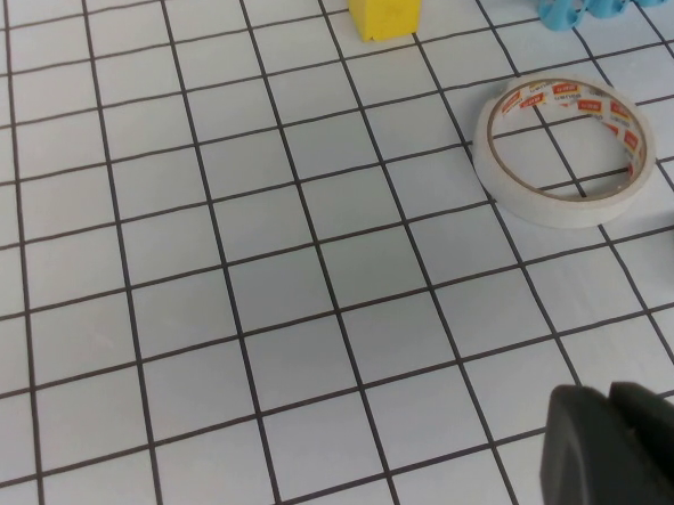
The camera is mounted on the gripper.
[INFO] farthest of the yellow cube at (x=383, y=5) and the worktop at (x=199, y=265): yellow cube
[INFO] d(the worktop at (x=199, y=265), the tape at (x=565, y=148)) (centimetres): 22.3
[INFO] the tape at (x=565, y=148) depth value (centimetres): 41.2
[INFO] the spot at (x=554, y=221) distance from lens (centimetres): 37.9
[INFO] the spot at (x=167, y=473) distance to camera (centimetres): 31.6
